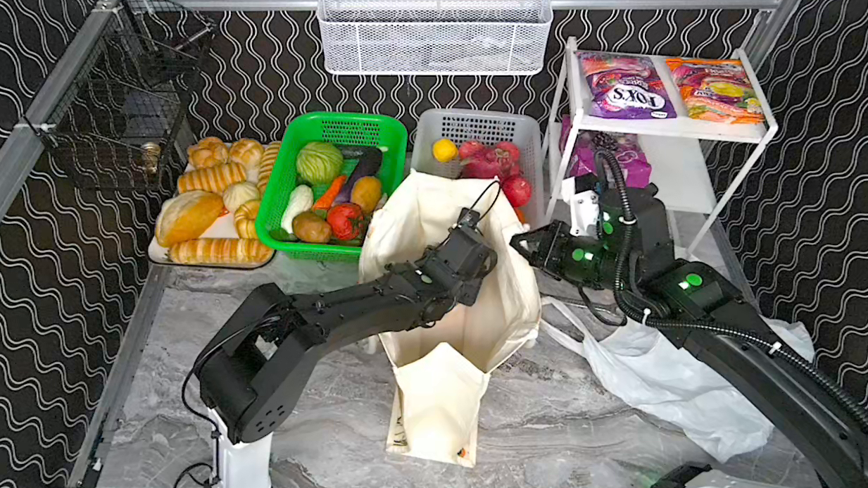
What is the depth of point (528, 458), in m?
0.820
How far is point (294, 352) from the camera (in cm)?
48.2
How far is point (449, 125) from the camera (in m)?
1.182
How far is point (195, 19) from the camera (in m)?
1.002
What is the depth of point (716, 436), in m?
0.784
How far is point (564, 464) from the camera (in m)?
0.818
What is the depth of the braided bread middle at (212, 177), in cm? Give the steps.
Actual size ≈ 14.1 cm
Opposite edges: (179, 183), (246, 171)
Apparent size = √((246 - 179)² + (183 - 171)²) = 68 px
Focal length ≈ 530 px
Depth = focal length × actual size / apparent size = 530 × 14.1 / 68 = 109.9 cm
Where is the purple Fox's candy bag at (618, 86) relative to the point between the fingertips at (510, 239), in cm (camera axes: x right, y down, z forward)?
17.5, -23.3, 4.8
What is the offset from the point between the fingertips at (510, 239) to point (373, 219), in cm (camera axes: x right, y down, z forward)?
-19.8, -2.9, 0.7
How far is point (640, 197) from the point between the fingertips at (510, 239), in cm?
22.0
